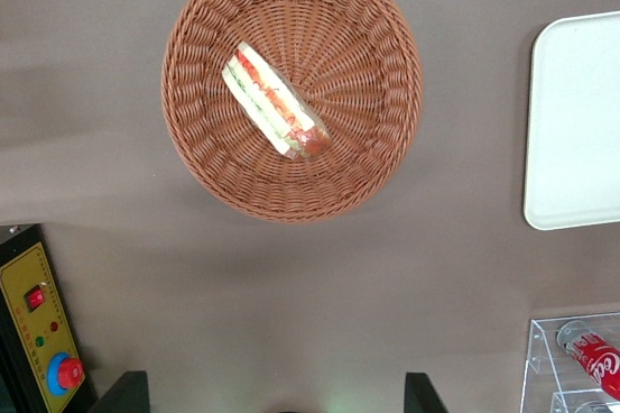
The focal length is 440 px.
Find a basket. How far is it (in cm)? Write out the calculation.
Pixel: (323, 23)
Endpoints: (163, 93), (420, 93)
Span in the image = 420 - 163 = 257 px
Actual span ≈ 28.8 cm
Distance from the camera = focal length × actual span / span in the image = 440 × 28.8 / 257 = 49.3 cm
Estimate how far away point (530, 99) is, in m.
0.541
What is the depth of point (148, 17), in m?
0.505
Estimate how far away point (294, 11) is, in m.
0.495
